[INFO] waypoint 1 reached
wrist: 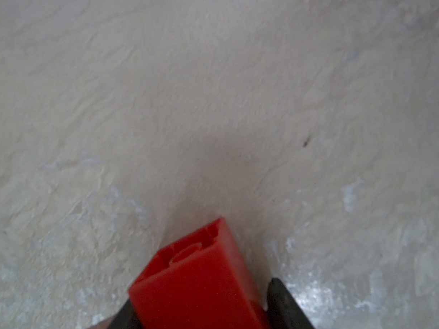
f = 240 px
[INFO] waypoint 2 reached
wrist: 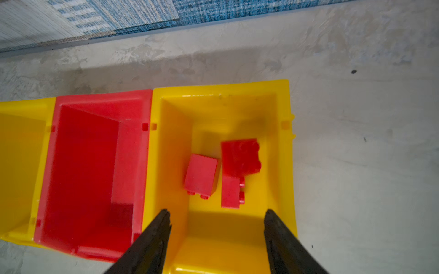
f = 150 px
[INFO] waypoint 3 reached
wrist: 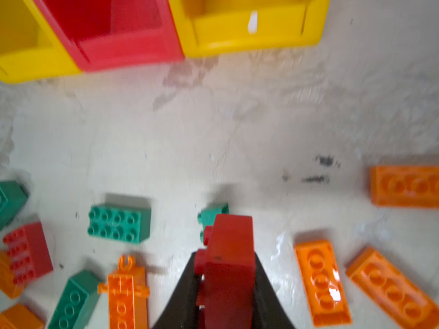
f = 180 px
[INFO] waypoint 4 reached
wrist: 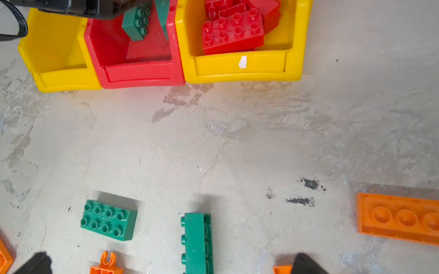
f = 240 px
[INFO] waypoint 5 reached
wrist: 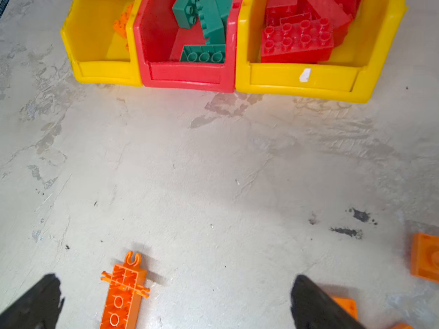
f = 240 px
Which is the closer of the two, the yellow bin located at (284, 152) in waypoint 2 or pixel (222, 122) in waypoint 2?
yellow bin located at (284, 152) in waypoint 2
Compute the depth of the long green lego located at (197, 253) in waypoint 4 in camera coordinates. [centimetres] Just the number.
22.9
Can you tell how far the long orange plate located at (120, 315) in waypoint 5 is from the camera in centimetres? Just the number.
23.2
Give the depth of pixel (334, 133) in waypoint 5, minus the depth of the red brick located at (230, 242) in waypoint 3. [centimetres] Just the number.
18.5
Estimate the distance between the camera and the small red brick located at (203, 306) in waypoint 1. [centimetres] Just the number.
6.9
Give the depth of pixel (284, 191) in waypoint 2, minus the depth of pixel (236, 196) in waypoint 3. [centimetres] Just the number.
-8.0
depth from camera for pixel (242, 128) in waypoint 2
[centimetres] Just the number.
19.3
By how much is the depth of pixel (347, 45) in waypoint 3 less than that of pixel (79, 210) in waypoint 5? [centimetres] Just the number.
12.4
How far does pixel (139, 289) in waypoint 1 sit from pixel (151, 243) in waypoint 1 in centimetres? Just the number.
3.5
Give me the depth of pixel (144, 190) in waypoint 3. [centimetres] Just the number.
21.6
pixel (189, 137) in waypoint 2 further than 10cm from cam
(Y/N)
Y
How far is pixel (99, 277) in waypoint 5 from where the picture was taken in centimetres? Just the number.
26.6
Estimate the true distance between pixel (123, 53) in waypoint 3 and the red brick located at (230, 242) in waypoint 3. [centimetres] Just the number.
19.8
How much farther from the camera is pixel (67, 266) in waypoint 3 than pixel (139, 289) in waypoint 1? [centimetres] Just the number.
17.1
